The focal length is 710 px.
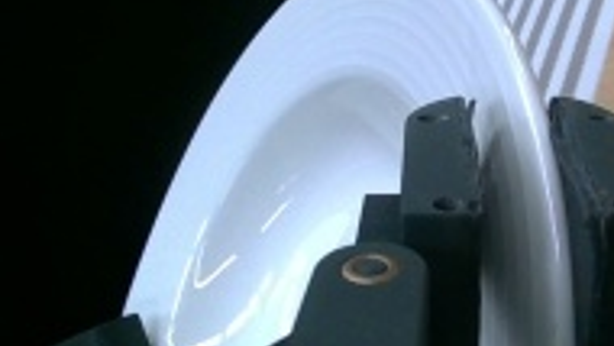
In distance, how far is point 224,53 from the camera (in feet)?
4.15

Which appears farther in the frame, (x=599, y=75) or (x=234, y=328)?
(x=599, y=75)

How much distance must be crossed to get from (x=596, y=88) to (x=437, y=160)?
10.78 inches

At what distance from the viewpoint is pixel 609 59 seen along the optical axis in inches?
12.98

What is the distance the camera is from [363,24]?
0.565ft

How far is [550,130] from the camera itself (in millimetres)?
89

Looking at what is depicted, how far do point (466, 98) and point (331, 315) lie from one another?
0.06 metres

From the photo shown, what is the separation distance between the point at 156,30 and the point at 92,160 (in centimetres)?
23.1

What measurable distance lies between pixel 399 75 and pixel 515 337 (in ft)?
0.30

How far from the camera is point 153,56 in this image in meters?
1.22

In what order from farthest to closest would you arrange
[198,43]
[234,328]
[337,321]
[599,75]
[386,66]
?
[198,43] → [599,75] → [234,328] → [386,66] → [337,321]

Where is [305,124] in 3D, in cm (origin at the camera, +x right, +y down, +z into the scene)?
(0.0, -1.4, 20.5)

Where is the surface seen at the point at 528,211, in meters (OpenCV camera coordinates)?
(0.027, 0.005, 0.084)

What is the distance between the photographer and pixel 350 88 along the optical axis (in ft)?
0.60

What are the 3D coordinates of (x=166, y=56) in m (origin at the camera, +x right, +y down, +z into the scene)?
(-0.226, -0.196, 1.226)

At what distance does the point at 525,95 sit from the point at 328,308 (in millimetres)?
42

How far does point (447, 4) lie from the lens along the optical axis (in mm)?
129

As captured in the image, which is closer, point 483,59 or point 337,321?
point 337,321

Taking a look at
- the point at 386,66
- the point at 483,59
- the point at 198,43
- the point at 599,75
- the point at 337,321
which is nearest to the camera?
the point at 337,321

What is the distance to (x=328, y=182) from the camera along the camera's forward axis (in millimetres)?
203

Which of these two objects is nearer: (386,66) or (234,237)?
(386,66)

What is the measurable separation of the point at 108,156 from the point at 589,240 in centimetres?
118.9

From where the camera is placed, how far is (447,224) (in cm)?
7.5
